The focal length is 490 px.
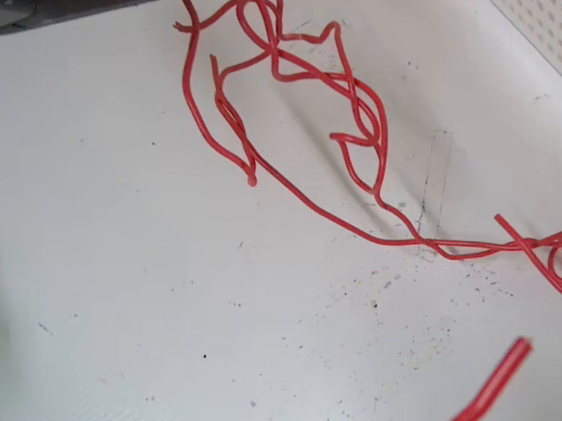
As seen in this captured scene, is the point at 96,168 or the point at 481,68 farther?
the point at 96,168

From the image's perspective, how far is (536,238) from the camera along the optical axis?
26.5 cm

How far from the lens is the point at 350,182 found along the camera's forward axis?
0.313 m

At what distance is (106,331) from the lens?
299 mm

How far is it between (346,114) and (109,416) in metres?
0.220

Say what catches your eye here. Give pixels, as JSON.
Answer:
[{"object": "red cable", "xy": [490, 384]}]

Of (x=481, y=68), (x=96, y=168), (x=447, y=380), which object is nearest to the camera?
(x=447, y=380)

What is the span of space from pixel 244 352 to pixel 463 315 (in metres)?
0.123

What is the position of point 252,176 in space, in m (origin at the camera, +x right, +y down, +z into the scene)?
(-0.014, -0.019, 0.328)

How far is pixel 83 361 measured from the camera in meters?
0.293

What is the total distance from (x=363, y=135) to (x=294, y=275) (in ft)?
0.335

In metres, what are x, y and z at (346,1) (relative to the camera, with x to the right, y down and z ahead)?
(0.054, -0.148, 0.391)

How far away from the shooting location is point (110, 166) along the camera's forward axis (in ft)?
1.170

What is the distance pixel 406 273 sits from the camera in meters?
0.274

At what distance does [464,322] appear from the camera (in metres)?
0.253

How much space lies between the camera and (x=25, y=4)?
15.0cm

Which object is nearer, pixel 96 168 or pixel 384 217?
pixel 384 217

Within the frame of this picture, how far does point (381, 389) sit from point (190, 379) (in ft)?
0.339
